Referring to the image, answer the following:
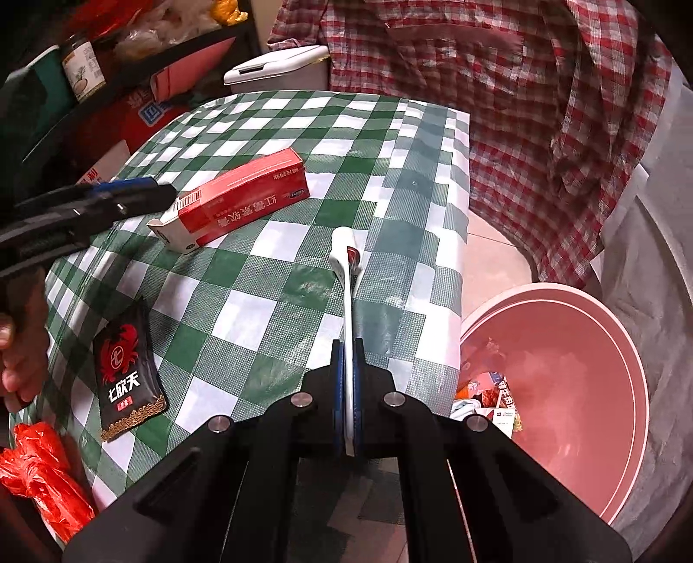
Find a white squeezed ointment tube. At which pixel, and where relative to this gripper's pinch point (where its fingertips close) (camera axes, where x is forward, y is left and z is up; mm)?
[347, 277], offset (-6, 1, 39)

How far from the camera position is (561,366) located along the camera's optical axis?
0.703 feet

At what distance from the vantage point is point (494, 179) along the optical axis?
487mm

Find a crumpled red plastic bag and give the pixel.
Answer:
(39, 472)

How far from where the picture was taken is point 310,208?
0.181 m

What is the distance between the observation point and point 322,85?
53.6 cm

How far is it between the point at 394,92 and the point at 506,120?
0.297m

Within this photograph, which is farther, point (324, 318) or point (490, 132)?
point (490, 132)

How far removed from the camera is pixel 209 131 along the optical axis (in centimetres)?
28.0

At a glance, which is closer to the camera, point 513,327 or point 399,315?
point 399,315

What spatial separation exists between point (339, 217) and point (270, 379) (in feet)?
0.359

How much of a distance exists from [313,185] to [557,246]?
0.459 meters

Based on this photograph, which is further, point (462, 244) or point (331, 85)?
point (331, 85)

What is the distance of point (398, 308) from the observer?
13.4 centimetres

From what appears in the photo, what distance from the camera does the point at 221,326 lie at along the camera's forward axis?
14.0 centimetres

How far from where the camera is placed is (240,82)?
0.420 meters

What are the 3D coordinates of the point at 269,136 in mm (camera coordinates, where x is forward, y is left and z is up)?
(248, 83, 159)

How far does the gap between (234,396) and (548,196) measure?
1.858 feet

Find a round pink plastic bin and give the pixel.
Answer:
(607, 390)

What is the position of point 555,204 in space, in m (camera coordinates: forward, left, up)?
(0.374, -0.398, 0.152)
